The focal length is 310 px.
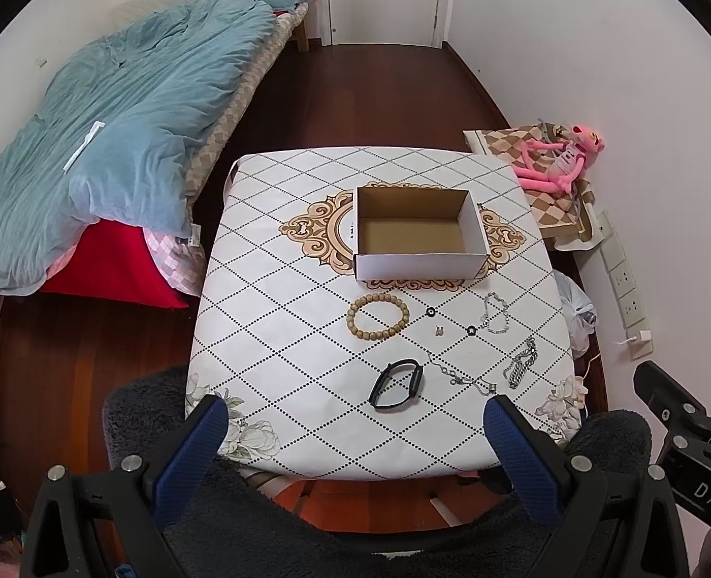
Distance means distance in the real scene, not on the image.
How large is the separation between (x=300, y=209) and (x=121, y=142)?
1.256 ft

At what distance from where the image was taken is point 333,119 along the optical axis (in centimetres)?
135.0

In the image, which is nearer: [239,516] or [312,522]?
[239,516]

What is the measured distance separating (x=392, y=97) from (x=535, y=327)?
1518 mm

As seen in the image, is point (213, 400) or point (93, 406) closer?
point (213, 400)

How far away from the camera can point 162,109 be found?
0.473 metres

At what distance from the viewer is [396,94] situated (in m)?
1.475

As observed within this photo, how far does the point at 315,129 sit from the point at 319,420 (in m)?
1.317

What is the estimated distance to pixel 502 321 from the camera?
418mm

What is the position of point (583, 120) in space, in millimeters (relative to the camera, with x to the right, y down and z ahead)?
(748, -569, 711)

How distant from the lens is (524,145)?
2.884 feet

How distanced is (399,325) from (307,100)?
1511 millimetres

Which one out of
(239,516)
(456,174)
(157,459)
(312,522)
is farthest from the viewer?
(312,522)

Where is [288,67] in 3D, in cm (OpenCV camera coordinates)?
(-44.4, -150.6, 168.7)

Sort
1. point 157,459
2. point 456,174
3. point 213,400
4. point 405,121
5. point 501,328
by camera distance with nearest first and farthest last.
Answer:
point 157,459
point 213,400
point 501,328
point 456,174
point 405,121

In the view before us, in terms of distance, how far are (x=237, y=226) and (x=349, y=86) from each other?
148.1 cm

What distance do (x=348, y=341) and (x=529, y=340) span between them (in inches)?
10.39

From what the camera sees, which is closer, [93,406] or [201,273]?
[201,273]

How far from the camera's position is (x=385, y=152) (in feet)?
1.894

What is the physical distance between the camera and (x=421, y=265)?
0.407 m

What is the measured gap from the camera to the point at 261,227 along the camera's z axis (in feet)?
1.627

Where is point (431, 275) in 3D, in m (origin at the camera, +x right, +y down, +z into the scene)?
(0.108, -0.019, 0.435)

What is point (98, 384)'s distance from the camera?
78.4 cm
